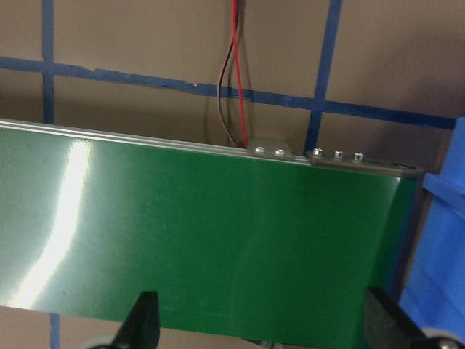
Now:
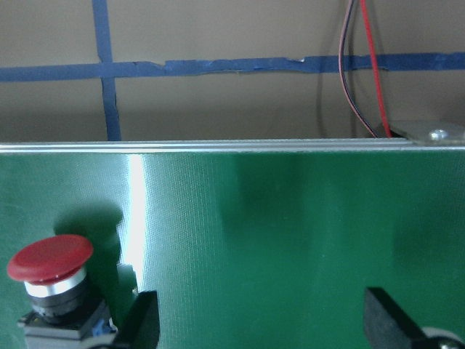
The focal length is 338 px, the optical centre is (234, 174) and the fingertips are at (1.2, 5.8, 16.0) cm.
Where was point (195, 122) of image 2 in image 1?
[114, 118]
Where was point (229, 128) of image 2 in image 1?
[140, 126]
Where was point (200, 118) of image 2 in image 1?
[118, 116]
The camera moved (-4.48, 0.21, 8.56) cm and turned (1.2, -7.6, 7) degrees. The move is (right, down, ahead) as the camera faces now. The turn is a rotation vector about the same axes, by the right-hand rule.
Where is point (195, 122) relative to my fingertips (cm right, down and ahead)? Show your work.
In image 1: (114, 118)
Lens distortion: small
Corrected for the turn = (114, 118) rotated by (-1.2, 7.6, -7) degrees = (157, 139)
Parallax in x = 157 - 195 = -38 px
Pixels from centre = 157 - 234 = -77 px
Depth = (focal length × move right - pixels from centre × move ahead) / parallax = (338 × (-4.48) - (-77) × 8.56) / (-38) = (-1514.24 - (-659.12)) / (-38) = -855.12 / (-38) = 22.5 cm
Right of the camera = (x - centre x) × depth / focal length = (195 - 234) × 22.5 / 338 = -2.6 cm
Down from the camera = (y - centre y) × depth / focal length = (122 - 174) × 22.5 / 338 = -3.5 cm
Offset = (right, down, depth) - fingertips = (-2.6, -3.5, 22.5) - (1.2, 5.8, 16.0) = (-3.8, -9.3, 6.5) cm
Between the fingers? no
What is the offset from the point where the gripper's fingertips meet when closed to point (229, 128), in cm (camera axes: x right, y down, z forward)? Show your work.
In image 1: (140, 126)
Lens distortion: small
Corrected for the turn = (140, 126) rotated by (-1.2, 7.6, -7) degrees = (182, 143)
Parallax in x = 182 - 229 = -47 px
Pixels from centre = 182 - 234 = -52 px
Depth = (focal length × move right - pixels from centre × move ahead) / parallax = (338 × (-4.48) - (-52) × 8.56) / (-47) = (-1514.24 - (-445.12)) / (-47) = -1069.12 / (-47) = 22.7 cm
Right of the camera = (x - centre x) × depth / focal length = (229 - 234) × 22.7 / 338 = -0.3 cm
Down from the camera = (y - centre y) × depth / focal length = (128 - 174) × 22.7 / 338 = -3.1 cm
Offset = (right, down, depth) - fingertips = (-0.3, -3.1, 22.7) - (1.2, 5.8, 16.0) = (-1.5, -8.9, 6.7) cm
Between the fingers? no
